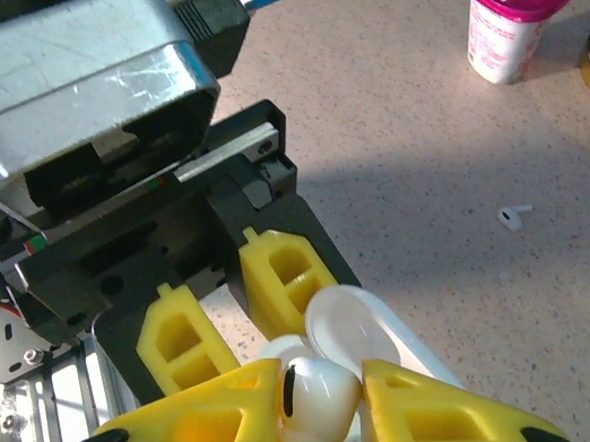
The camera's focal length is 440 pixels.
What's the straight distance from the point at [493, 240] over to the point at [61, 406]?
a) 2815 mm
b) 740 mm
c) 1444 mm
d) 380 mm

d

Ranking the point at [333, 161] and the point at [493, 240] by distance from the camera, which comes out farther?
a) the point at [333, 161]
b) the point at [493, 240]

a

Would the point at [61, 406] be farther from the viewpoint than the point at [128, 117]?
a) No
b) Yes

b

Estimate how far from the lens the point at [561, 63] is.
a) 995 mm
b) 452 mm
c) 670 mm

b

camera to the point at [133, 300] distance pls
a) 118 mm
b) 176 mm

a

From this vantage point, how far off is the point at [408, 156]?
a) 426 mm
b) 880 mm

a

